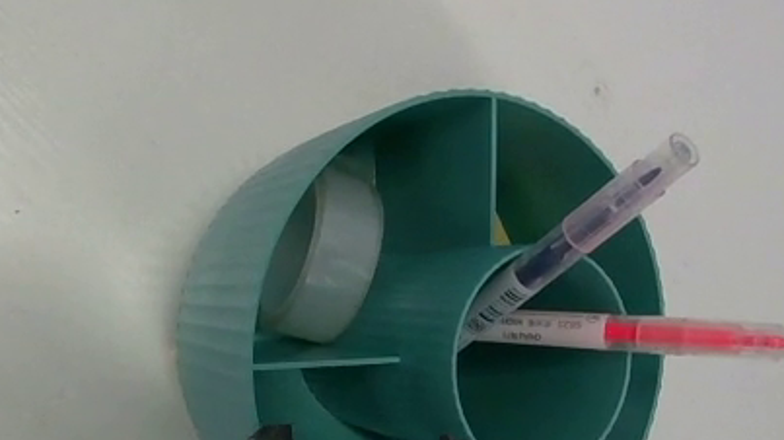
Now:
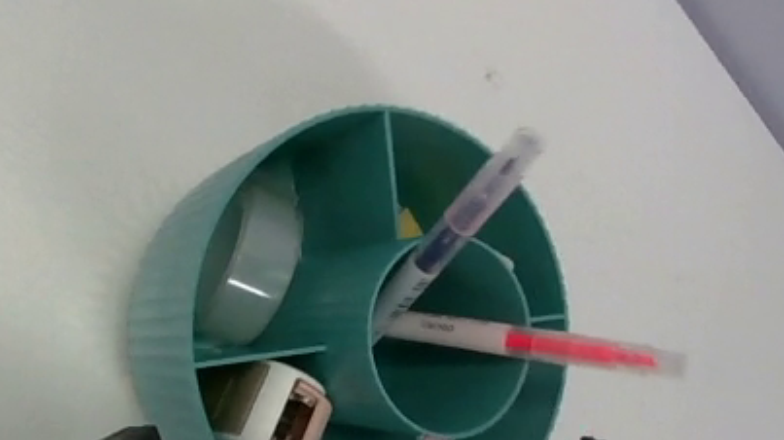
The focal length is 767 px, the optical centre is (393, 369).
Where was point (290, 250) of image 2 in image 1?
[371, 243]
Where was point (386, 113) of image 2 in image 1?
[493, 101]
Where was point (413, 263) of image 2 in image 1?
[512, 274]
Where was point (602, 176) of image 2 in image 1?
[699, 214]
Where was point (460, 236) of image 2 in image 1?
[574, 249]
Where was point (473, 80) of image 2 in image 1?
[581, 90]
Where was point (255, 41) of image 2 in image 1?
[359, 11]
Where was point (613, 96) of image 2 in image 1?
[724, 131]
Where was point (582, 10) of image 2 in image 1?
[706, 34]
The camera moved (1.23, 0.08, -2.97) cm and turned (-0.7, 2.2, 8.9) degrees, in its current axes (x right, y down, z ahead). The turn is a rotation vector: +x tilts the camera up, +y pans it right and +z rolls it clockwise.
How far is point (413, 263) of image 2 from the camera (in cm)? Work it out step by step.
Match in image 1: (512, 274)
Lens distortion: small
Corrected for the turn = (512, 274) rotated by (0.7, -2.2, -8.9) degrees = (466, 250)
Parallax in x = 466 − 413 = 53 px
Pixels from centre = 466 − 393 = 73 px
Depth = (focal length × move right − pixels from centre × move ahead) / parallax = (767 × 1.23 − 73 × (-2.97)) / 53 = (943.41 − (-216.81)) / 53 = 1160.22 / 53 = 21.9 cm
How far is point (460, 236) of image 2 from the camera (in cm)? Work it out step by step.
Match in image 1: (574, 249)
Lens distortion: small
Corrected for the turn = (574, 249) rotated by (0.7, -2.2, -8.9) degrees = (522, 216)
Parallax in x = 522 − 460 = 62 px
Pixels from centre = 522 − 393 = 129 px
Depth = (focal length × move right − pixels from centre × move ahead) / parallax = (767 × 1.23 − 129 × (-2.97)) / 62 = (943.41 − (-383.13)) / 62 = 1326.54 / 62 = 21.4 cm
